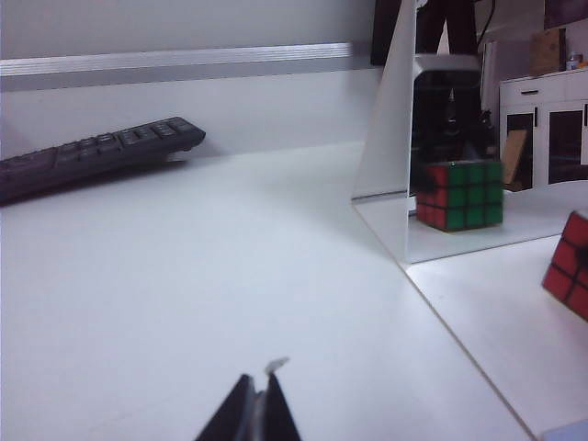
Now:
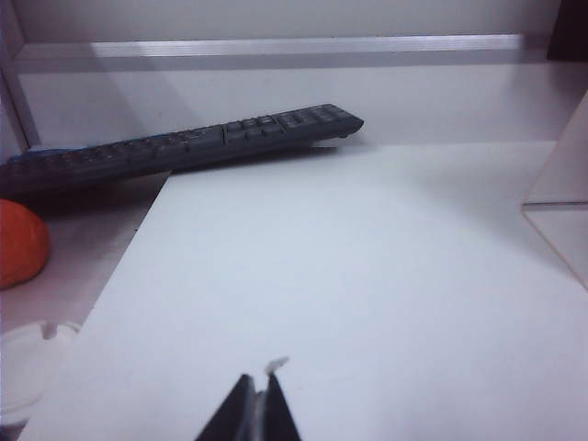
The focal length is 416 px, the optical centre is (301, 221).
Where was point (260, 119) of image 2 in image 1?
[99, 138]
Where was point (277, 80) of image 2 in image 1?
[115, 96]
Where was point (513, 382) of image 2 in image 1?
[326, 366]
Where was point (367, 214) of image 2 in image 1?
[211, 225]
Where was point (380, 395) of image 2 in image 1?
[201, 405]
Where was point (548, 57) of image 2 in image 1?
[372, 62]
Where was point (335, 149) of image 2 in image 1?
[183, 162]
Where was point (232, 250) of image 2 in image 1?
[58, 283]
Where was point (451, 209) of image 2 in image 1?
[291, 211]
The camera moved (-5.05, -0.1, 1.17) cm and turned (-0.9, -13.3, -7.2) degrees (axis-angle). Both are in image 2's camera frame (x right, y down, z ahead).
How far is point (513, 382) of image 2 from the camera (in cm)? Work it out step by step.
Same point in image 1: (326, 366)
Lens distortion: small
Corrected for the turn = (326, 366) rotated by (0.9, 13.3, 7.2) degrees = (406, 372)
Parallax in x = 406 - 513 = -107 px
Pixels from centre = 406 - 301 = 105 px
Depth = (focal length * move right - pixels from centre * move ahead) / parallax = (416 * (-5.05) - 105 * 1.17) / (-107) = (-2100.8 - 122.85) / (-107) = -2223.65 / (-107) = 20.8 cm
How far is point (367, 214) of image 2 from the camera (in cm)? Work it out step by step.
Same point in image 1: (211, 225)
Lens distortion: small
Corrected for the turn = (211, 225) rotated by (0.9, 13.3, 7.2) degrees = (309, 213)
Parallax in x = 309 - 367 = -58 px
Pixels from centre = 309 - 301 = 8 px
Depth = (focal length * move right - pixels from centre * move ahead) / parallax = (416 * (-5.05) - 8 * 1.17) / (-58) = (-2100.8 - 9.36) / (-58) = -2110.16 / (-58) = 36.4 cm
